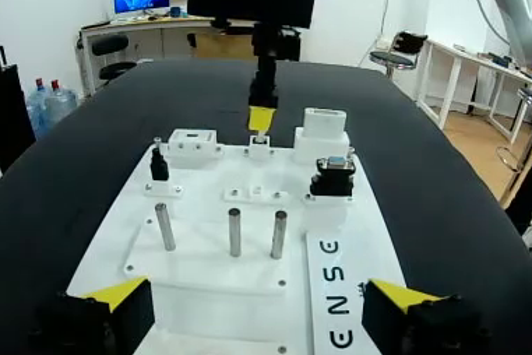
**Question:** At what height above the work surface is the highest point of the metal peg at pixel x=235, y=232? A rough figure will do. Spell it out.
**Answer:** five centimetres

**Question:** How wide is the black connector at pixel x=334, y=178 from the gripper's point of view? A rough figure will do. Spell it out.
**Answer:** three centimetres

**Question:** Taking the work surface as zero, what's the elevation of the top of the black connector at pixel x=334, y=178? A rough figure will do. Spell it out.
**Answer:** five centimetres

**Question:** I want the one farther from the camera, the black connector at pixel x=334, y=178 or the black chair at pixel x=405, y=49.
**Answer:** the black chair

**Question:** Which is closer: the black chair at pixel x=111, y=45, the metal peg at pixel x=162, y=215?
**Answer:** the metal peg

